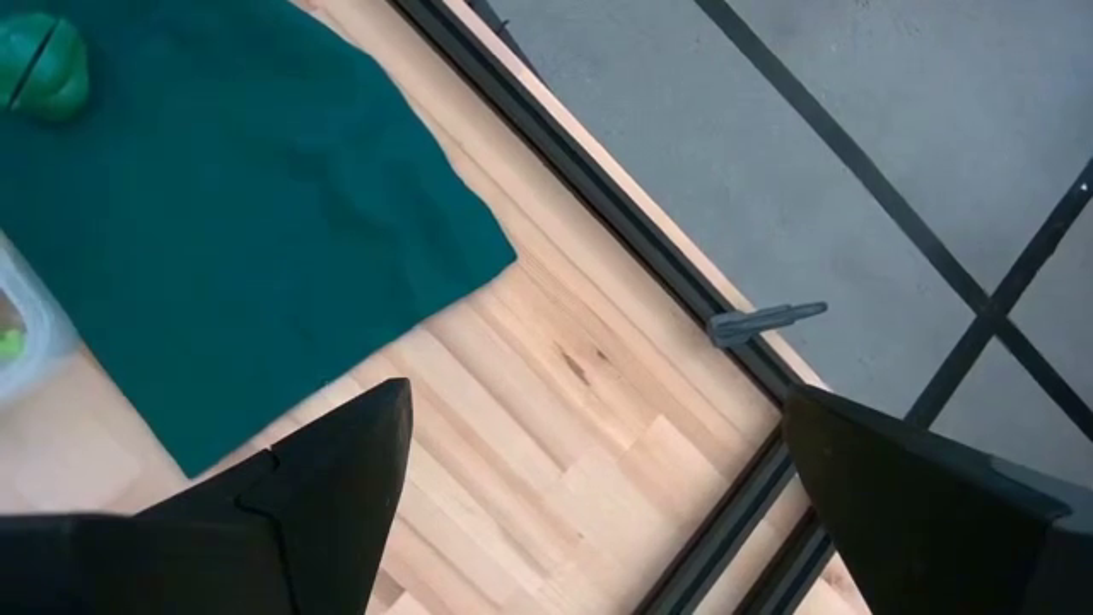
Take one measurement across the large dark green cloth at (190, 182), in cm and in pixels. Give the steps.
Real span ≈ 22.0 cm
Edges: (50, 286), (363, 54)
Span in the image = √((363 - 50)² + (286 - 54)²) = 390 px
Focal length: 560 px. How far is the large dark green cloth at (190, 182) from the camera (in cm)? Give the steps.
Depth = focal length × real span / span in the image = 560 × 22.0 / 390 = 31.6 cm
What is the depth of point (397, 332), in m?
0.337
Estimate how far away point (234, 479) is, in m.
0.066
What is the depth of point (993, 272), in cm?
155.9
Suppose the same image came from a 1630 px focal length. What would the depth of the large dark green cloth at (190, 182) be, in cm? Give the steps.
Depth = focal length × real span / span in the image = 1630 × 22.0 / 390 = 91.9 cm
